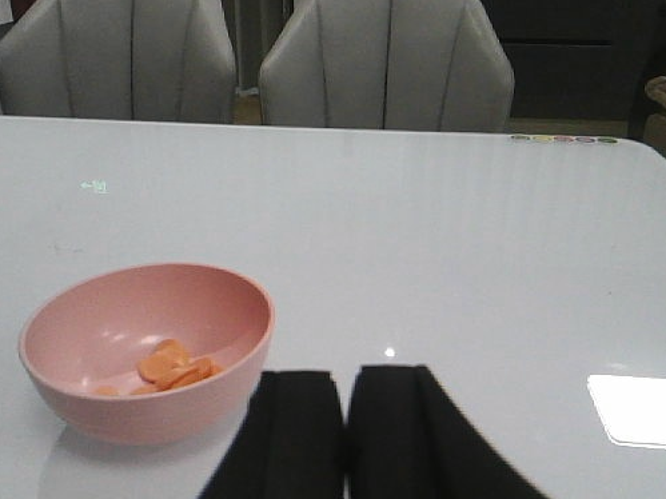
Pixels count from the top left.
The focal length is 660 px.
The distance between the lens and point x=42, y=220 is 62.0 centimetres.
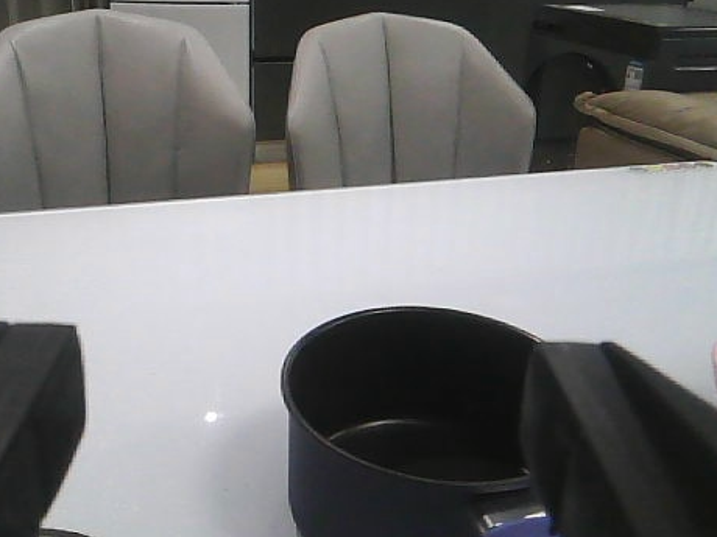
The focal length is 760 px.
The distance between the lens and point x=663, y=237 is 87.7 centimetres.
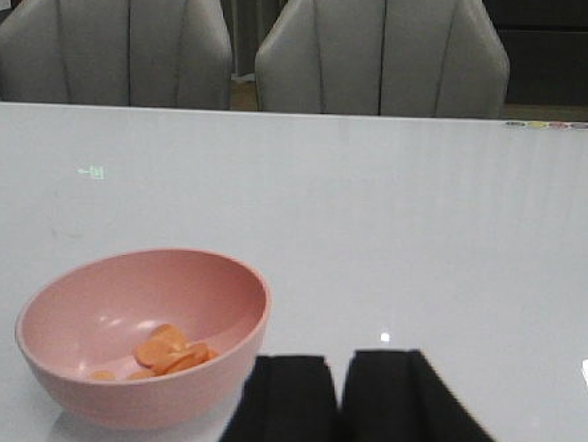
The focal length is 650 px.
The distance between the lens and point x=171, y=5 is 133.5 centimetres.
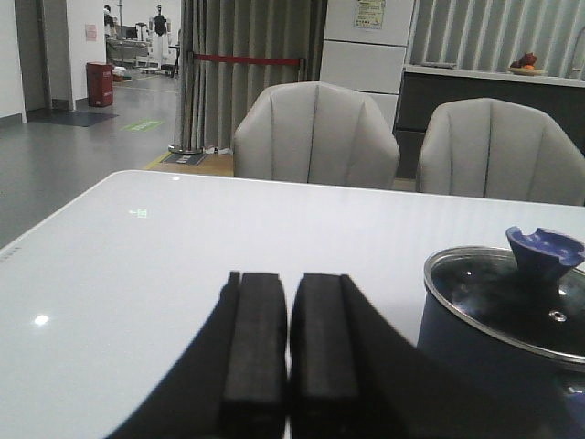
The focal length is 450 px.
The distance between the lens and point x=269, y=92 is 134.9 centimetres.
